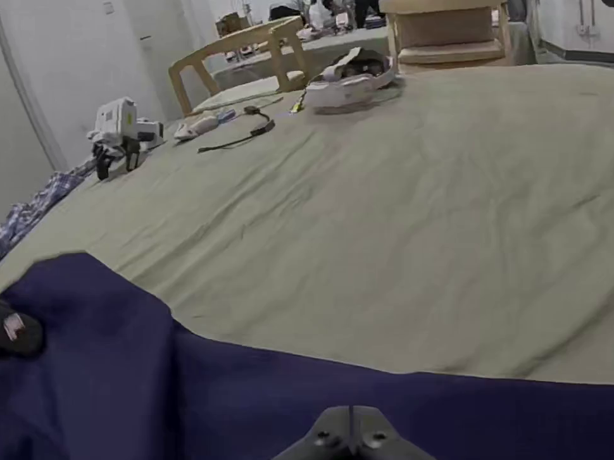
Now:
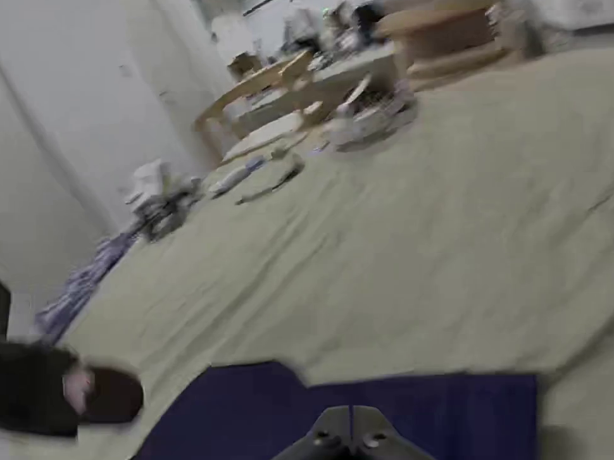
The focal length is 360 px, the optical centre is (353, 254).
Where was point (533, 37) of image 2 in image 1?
[529, 49]
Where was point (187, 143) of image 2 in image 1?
[158, 90]
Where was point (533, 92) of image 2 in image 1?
[525, 92]
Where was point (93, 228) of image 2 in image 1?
[47, 163]
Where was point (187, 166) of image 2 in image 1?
[154, 112]
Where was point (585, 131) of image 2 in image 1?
[575, 134]
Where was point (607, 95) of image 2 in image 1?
[600, 108]
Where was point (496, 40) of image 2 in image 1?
[495, 41]
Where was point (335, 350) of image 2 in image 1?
[289, 308]
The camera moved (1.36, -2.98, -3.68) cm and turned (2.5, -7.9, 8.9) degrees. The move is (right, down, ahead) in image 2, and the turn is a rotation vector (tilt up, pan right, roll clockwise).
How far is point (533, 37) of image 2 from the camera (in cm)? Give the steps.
Same point in image 1: (529, 49)
Lens distortion: too large to triangulate
Estimated depth ≈ 155.5 cm
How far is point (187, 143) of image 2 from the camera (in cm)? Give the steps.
Same point in image 1: (158, 90)
Lens distortion: too large to triangulate
Estimated depth ≈ 291.3 cm
